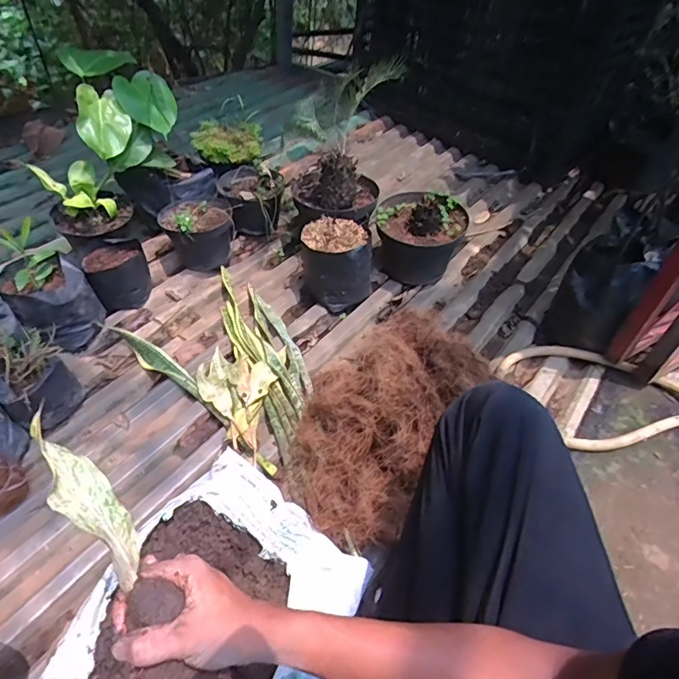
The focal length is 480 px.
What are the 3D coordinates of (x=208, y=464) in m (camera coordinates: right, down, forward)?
(-0.218, 0.210, 0.800)

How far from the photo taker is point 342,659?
381 millimetres

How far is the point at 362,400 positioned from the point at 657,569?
518 mm

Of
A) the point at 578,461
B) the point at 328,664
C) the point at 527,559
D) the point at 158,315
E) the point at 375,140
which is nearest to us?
the point at 328,664

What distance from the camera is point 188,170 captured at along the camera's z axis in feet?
4.097

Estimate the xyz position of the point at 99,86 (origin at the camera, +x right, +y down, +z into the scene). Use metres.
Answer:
(-0.511, -0.537, 1.019)

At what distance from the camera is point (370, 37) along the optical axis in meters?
1.726

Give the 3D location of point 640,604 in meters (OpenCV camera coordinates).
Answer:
(0.435, 0.382, 0.691)

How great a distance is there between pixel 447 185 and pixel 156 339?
1012mm

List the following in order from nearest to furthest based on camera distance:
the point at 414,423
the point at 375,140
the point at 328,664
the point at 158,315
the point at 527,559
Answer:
1. the point at 328,664
2. the point at 527,559
3. the point at 414,423
4. the point at 158,315
5. the point at 375,140

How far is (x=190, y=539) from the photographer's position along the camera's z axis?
26.51 inches

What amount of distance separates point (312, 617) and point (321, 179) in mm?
934

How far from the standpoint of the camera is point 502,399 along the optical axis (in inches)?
19.06

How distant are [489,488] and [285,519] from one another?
0.364 metres

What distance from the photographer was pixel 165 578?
0.387 metres

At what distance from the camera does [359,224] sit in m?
1.073

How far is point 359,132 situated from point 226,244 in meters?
0.839

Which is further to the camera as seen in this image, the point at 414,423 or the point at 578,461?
the point at 578,461

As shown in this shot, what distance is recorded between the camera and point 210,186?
1200mm

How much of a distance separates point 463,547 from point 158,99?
3.482 feet

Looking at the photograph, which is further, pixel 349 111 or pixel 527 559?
pixel 349 111

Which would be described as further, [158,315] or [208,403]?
[158,315]

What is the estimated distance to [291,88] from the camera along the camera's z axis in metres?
1.901
